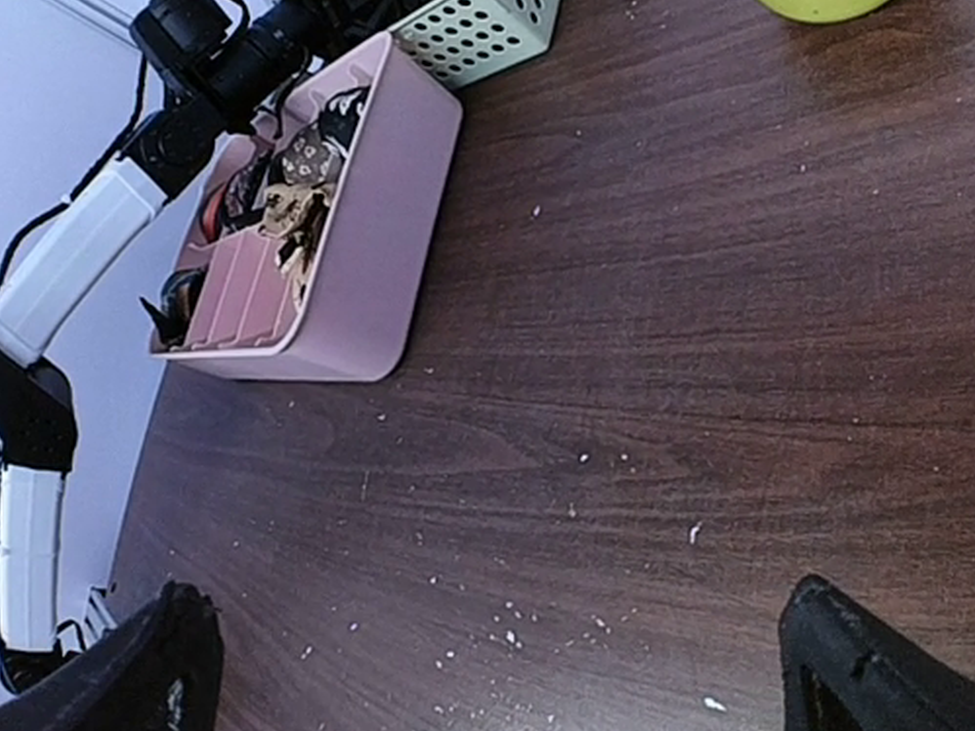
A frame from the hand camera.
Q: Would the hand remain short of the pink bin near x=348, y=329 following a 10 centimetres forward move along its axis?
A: Yes
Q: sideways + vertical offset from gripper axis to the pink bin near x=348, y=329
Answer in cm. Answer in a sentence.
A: It's 8 centimetres to the left and 9 centimetres down in the gripper's frame.
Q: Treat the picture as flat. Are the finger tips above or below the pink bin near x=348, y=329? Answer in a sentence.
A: The finger tips appear below the pink bin near x=348, y=329 in the picture.
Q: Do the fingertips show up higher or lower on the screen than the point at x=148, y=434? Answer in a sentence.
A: The fingertips are lower in the 2D image.
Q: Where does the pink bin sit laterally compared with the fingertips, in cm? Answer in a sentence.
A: My estimate is 8 centimetres to the left.
